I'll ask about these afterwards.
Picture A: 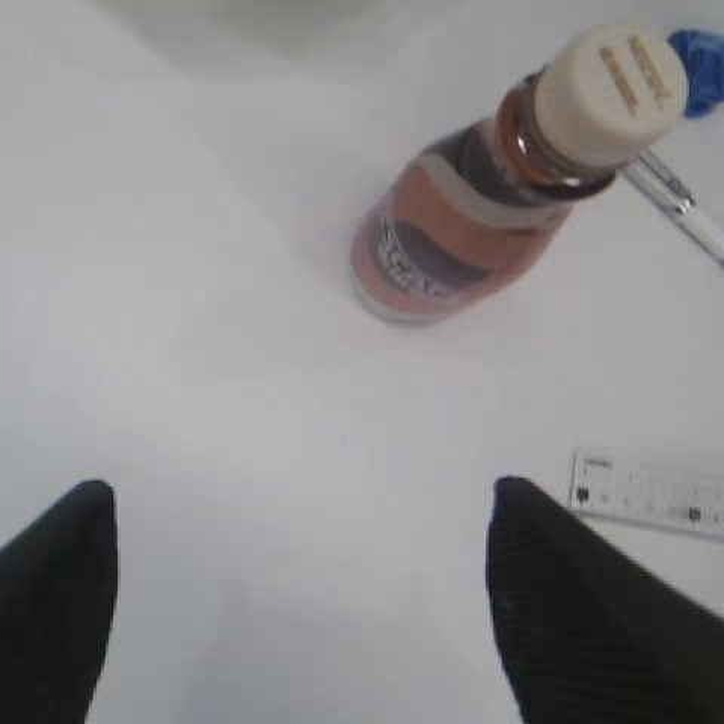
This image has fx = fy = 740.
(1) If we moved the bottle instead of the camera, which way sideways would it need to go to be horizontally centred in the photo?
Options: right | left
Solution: left
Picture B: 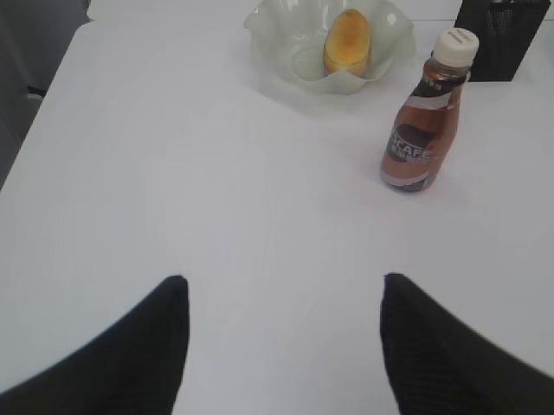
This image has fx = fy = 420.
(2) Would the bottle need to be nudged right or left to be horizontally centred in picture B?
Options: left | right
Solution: left
